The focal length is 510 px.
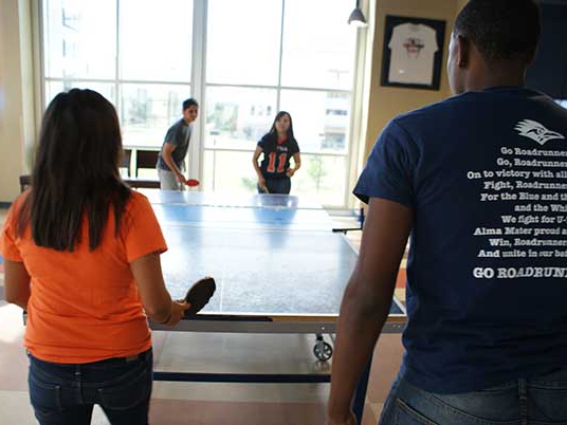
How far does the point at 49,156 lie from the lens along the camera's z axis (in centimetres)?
113

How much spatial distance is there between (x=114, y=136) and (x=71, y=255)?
0.29 metres

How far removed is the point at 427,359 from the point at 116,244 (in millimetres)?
697

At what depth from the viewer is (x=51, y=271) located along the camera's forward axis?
3.88 ft

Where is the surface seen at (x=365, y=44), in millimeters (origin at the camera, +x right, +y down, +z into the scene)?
(1199, -2455, 7543)

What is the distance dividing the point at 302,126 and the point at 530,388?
7186 millimetres

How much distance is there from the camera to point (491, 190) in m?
0.84

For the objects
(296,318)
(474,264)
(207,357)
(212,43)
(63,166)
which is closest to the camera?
(474,264)

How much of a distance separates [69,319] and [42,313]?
74 mm

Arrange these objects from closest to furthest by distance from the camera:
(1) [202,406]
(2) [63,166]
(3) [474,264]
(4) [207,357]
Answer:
(3) [474,264] < (2) [63,166] < (1) [202,406] < (4) [207,357]

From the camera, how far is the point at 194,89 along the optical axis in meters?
7.52

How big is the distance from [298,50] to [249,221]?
200 inches

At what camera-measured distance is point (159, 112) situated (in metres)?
7.66

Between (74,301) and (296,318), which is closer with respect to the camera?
(74,301)

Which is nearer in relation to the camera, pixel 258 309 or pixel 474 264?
pixel 474 264

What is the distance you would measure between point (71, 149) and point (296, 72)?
690 centimetres

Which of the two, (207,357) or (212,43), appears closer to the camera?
(207,357)

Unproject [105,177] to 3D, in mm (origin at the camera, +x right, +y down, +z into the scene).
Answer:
(-403, -80, 1157)

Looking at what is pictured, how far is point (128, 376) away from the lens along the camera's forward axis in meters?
1.29

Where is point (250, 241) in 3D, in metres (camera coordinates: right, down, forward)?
(-0.17, 0.15, 2.67)

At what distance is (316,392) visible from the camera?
263cm

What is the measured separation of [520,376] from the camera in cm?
86

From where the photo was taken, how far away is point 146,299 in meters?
1.22
